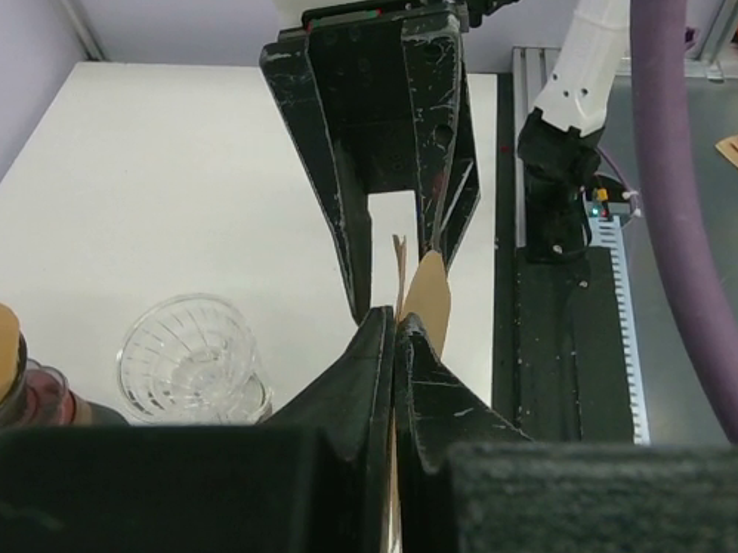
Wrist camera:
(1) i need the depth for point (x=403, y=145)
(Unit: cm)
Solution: The depth is 26.8 cm.
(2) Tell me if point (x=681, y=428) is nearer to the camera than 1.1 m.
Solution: Yep.
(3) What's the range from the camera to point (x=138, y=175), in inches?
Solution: It's roughly 32.6 in from the lens.
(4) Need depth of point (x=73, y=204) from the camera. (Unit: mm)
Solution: Close to 808 mm.
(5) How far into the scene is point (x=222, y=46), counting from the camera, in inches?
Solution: I'd say 38.7 in.
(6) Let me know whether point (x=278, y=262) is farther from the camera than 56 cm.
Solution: Yep.
